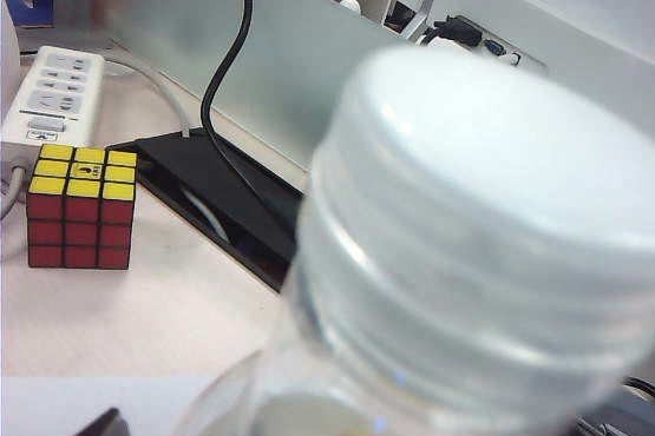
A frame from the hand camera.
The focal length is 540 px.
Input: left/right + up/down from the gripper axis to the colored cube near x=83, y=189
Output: left 7.0 inches, down 3.1 inches
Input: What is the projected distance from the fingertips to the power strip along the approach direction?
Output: 12.7 inches
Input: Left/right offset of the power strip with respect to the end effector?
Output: left 9.9 inches
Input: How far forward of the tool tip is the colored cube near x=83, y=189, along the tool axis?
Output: 8.5 inches
